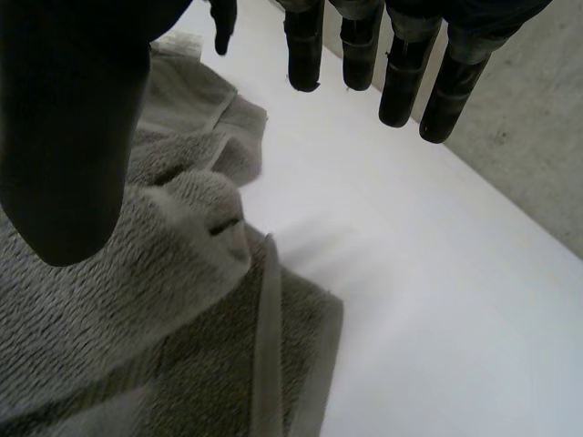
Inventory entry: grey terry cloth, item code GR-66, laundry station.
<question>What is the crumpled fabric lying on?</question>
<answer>A smooth white surface.</answer>
<question>Of pixel x=561, y=334 and pixel x=579, y=177, which has the smaller depth?</question>
<answer>pixel x=561, y=334</answer>
<question>Report the depth value at the point at x=437, y=301. (Unit: mm)</question>
<answer>roughly 346 millimetres</answer>
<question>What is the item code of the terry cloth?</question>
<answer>GR-66</answer>
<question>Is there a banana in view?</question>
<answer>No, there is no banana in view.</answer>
<question>Am I right that pixel x=370, y=147 is closer to the camera than pixel x=480, y=394, or not?</question>
<answer>no</answer>
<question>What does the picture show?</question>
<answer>Black robotic fingers hang over rumpled grey towel-like fabric on a smooth white surface, with a plain grey area beyond its edge.</answer>
<question>Depth of pixel x=554, y=66 from the viewer, in mm?</question>
<answer>roughly 553 millimetres</answer>
